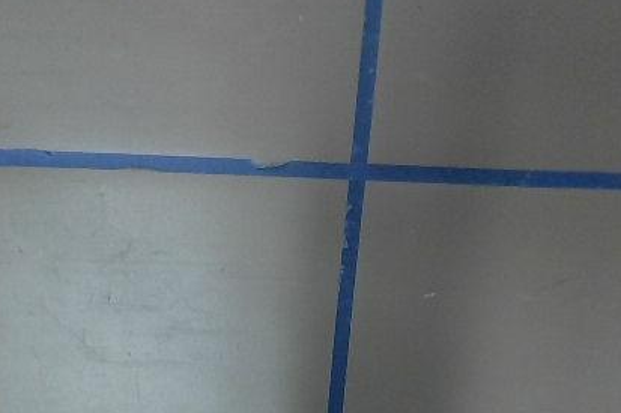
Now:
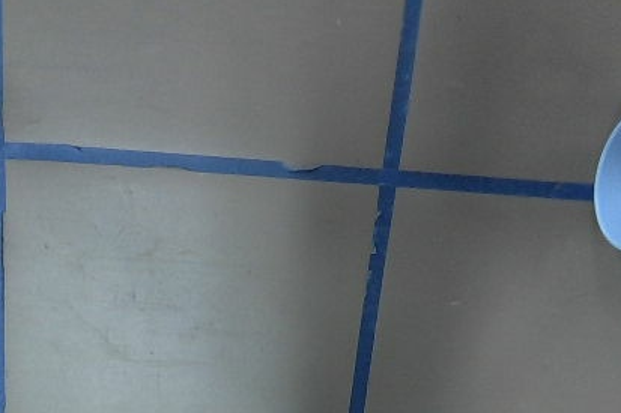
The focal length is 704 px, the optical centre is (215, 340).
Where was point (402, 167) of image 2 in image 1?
[370, 160]
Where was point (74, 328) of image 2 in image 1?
[51, 331]
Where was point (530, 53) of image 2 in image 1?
[493, 42]
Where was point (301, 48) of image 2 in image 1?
[264, 45]
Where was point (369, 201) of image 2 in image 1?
[338, 196]
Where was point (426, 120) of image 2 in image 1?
[392, 113]
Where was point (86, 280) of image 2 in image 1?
[61, 283]
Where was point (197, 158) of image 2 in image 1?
[166, 158]
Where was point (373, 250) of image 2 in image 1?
[345, 244]
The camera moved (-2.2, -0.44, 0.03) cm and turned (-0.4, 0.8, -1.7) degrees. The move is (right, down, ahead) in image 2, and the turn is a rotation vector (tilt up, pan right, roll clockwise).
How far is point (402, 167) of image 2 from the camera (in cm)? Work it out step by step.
Same point in image 1: (370, 160)
Lens distortion: small
Corrected for the turn = (370, 160) rotated by (0.4, -0.8, 1.7) degrees = (365, 160)
Shift in x = 365 - 402 = -37 px
Pixels from centre = 365 - 215 = 150 px
Depth = (focal length * move right - pixels from centre * move ahead) / shift = (704 * (-2.2) - 150 * 0.03) / (-37) = (-1548.8 - 4.5) / (-37) = -1553.3 / (-37) = 42.0 cm
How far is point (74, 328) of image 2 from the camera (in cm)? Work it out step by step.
Same point in image 1: (51, 331)
Lens distortion: small
Corrected for the turn = (51, 331) rotated by (0.4, -0.8, 1.7) degrees = (41, 321)
Shift in x = 41 - 74 = -33 px
Pixels from centre = 41 - 215 = -174 px
Depth = (focal length * move right - pixels from centre * move ahead) / shift = (704 * (-2.2) - (-174) * 0.03) / (-33) = (-1548.8 - (-5.22)) / (-33) = -1543.58 / (-33) = 46.8 cm
